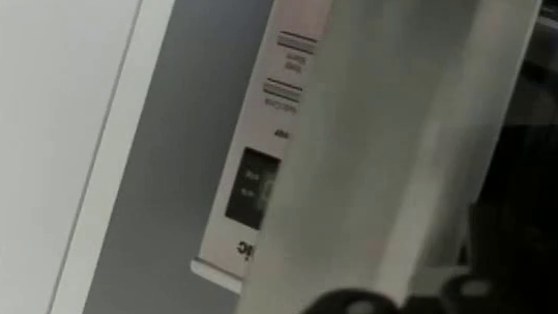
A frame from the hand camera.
Query: Check: the control panel at <289, 53> nearer than 140 millimetres to camera?
Result: no
Query: Does point <206, 267> appear deeper in the image than point <372, 295>?
Result: yes
Query: How distant is point <372, 295> from point <206, 267>, in mm?
Result: approx. 232 millimetres
Query: Please tell me the depth of point <111, 190> as seen from the camera. Give it in mm.
Result: approx. 371 millimetres
Query: Tell me: point <19, 303> or point <423, 116>, which is nearer the camera?
Result: point <423, 116>
Query: Could you estimate how far point <66, 123> is from the camera, in mm?
Result: approx. 394 millimetres
Query: I'd like to know the distance between point <66, 123> and the control panel at <289, 53>. Give it in mm.
Result: approx. 123 millimetres
